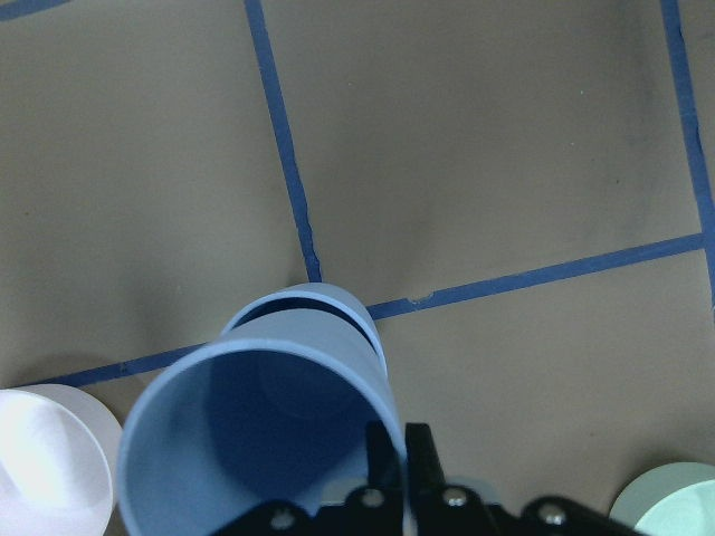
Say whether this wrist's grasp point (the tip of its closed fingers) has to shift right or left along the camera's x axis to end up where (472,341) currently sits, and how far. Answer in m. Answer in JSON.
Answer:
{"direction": "right", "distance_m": 0.060}

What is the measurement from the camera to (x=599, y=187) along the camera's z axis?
31.7cm

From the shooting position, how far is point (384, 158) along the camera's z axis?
322 millimetres

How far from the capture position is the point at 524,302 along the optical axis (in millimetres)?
328

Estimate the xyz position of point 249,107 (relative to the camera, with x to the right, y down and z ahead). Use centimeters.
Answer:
(-6.8, -10.1, 32.2)

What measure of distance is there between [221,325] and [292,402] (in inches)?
3.51

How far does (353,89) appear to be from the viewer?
31.8 cm

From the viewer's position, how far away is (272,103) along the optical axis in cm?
32.1

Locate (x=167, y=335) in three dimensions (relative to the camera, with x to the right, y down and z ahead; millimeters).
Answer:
(-127, 44, 342)

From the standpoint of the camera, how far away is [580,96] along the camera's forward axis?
0.312 meters

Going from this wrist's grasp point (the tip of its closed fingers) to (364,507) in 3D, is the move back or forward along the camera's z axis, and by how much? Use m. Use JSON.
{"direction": "back", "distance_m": 0.050}

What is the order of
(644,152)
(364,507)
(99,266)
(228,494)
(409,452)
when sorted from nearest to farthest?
(364,507) < (409,452) < (228,494) < (644,152) < (99,266)

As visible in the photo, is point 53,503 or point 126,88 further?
point 53,503

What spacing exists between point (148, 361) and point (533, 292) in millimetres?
255

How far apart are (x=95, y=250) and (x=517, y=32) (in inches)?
11.72

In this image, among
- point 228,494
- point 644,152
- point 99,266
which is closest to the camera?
point 228,494

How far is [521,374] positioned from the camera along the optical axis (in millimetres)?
333

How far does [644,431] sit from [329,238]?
0.238 metres

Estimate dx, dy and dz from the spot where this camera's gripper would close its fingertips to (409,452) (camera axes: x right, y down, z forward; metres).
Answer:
(0.001, -0.009, -0.022)

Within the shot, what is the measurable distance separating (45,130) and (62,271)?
92 millimetres

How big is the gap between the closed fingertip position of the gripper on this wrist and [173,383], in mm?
78

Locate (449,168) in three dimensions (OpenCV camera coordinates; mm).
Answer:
(56, -63, 321)

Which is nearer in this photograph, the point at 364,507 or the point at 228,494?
the point at 364,507

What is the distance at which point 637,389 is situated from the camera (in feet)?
1.084

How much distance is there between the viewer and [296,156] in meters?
0.324

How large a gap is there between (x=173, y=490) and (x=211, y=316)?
6.61 inches
